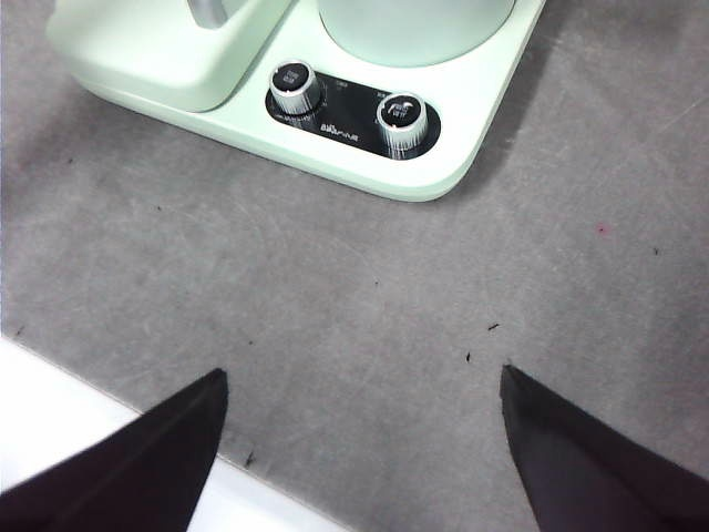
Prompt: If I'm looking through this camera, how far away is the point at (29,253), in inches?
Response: 17 in

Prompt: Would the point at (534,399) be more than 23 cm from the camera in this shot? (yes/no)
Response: no

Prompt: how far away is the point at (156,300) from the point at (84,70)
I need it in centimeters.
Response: 19 cm

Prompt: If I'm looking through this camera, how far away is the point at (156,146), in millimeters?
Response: 446 mm

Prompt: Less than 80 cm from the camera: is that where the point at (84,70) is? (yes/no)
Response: yes

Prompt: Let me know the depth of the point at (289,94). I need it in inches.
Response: 14 in

